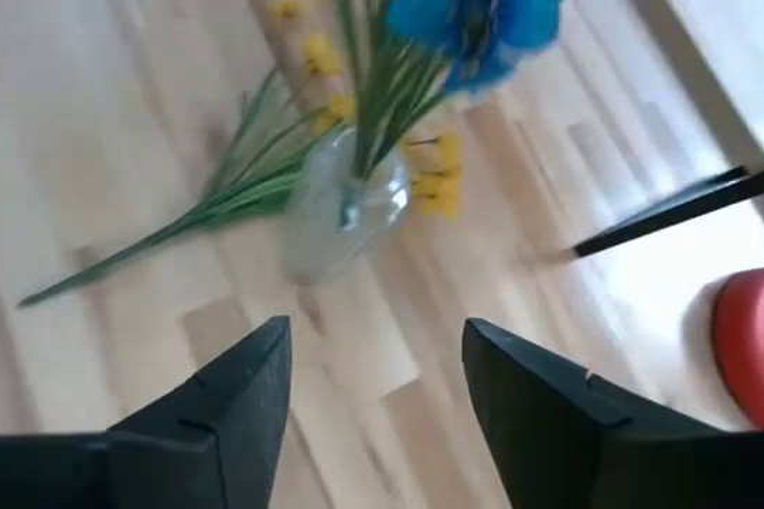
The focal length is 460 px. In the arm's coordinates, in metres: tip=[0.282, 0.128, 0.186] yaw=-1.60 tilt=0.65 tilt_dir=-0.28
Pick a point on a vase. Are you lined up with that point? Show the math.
Vase: pixel (347, 209)
Where the gripper would land, going straight down: (296, 363)
Error right in the image: about 0.010 m
Error up in the image: about 0.066 m
Image right, in the arm's axes = (cos(yaw), sin(yaw)) = (cos(-1.60), sin(-1.60)) = (-0.029, -1.000)
Image up, in the arm's axes = (-sin(yaw), cos(yaw)) = (1.000, -0.029)
Move = error right * image right + error up * image up = 0.010 * (-0.029, -1.000) + 0.066 * (1.000, -0.029) = (0.066, -0.012) m
Goal = tip + move = (0.282, 0.128) + (0.066, -0.012) = (0.348, 0.116) m
Length of the move = sqrt(0.066^2 + (-0.012)^2) = 0.067 m
Lined up (within 0.02 m)? 0.067 >= 0.02, so no
